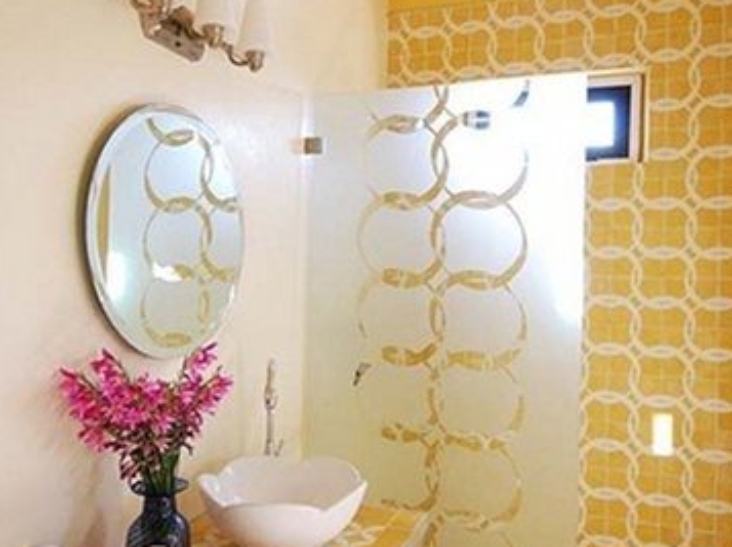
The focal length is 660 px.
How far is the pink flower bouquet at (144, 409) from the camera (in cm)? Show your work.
Endpoints: (57, 385), (232, 385)
Actual size ≈ 32.9 cm
Size in pixels = 232 - 57 = 175 px
Distance from the camera = focal length · actual size / size in pixels = 660 · 32.9 / 175 = 124.1 cm
